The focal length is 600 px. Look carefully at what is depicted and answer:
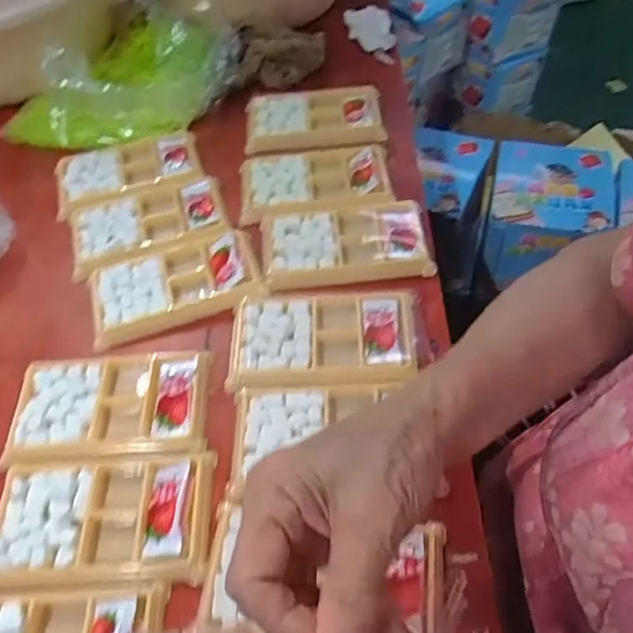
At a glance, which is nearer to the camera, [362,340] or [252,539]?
[252,539]

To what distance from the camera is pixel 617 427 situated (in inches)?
12.87

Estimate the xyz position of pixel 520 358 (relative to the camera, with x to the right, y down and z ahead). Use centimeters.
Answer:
(10.7, 2.2, 31.2)

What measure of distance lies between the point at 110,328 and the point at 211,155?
249 millimetres

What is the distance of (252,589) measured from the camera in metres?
0.21

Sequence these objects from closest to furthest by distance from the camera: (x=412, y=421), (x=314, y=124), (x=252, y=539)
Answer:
1. (x=252, y=539)
2. (x=412, y=421)
3. (x=314, y=124)

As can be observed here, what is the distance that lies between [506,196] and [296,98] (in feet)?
0.99

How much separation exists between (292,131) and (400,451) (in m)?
0.43

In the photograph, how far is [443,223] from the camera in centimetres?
74.7

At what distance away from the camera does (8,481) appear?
0.39 meters

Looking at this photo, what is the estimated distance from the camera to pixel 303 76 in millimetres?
627

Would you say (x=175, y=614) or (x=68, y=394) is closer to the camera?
(x=175, y=614)

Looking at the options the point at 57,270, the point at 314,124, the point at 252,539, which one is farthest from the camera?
the point at 314,124

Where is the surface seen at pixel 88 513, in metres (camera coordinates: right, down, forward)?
(-0.141, 0.123, 0.370)

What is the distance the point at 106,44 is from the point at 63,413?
1.500ft

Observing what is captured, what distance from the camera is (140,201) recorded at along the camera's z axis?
55.2 centimetres

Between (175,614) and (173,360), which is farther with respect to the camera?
(173,360)

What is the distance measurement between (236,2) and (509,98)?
0.75 meters

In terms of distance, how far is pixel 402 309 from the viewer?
17.82 inches

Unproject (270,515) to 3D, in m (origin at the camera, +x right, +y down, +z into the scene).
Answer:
(-0.017, 0.074, 0.222)

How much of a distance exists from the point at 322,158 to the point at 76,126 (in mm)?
243

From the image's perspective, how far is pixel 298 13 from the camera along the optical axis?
0.70 meters

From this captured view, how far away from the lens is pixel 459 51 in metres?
1.12
